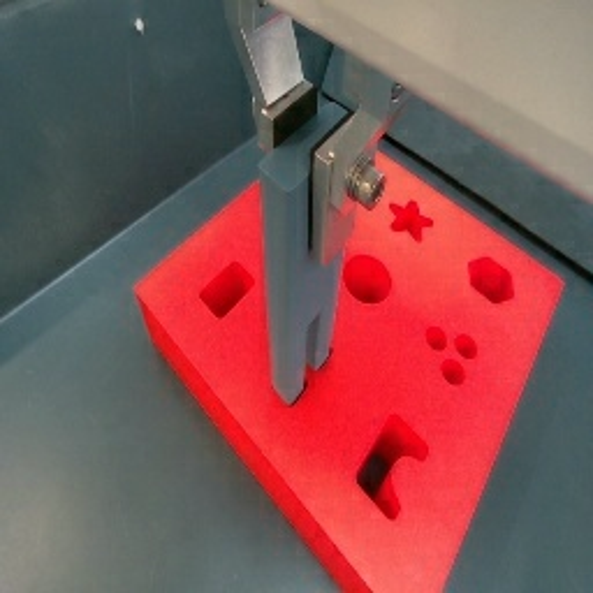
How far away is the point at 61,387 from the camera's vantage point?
267 millimetres

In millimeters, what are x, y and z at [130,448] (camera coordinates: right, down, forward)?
(-110, 79, 249)

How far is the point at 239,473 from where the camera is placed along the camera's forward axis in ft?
0.80

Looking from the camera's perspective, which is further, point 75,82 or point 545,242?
point 545,242

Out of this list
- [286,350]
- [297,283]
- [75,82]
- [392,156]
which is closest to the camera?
[297,283]

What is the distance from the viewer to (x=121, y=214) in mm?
338

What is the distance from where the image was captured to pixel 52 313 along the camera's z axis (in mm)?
296

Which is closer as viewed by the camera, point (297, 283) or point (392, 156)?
point (297, 283)

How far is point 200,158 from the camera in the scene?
38.3 cm

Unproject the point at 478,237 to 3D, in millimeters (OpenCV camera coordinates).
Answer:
(154, -36, 293)

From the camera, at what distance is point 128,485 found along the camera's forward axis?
0.24m

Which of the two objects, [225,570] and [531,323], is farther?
[531,323]

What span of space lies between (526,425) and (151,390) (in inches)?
11.18

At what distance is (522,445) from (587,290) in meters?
0.16

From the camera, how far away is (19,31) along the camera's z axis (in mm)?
251

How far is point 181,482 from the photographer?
240 mm

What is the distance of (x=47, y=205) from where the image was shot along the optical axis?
29.1 centimetres

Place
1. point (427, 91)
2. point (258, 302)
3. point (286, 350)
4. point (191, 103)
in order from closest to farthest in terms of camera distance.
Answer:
point (427, 91), point (286, 350), point (258, 302), point (191, 103)

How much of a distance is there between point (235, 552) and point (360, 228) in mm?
196

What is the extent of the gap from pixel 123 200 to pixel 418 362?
27.7 cm

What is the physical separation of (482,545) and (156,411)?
23.2cm

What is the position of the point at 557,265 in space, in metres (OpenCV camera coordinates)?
(0.261, -0.023, 0.350)

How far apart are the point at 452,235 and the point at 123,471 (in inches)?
11.01
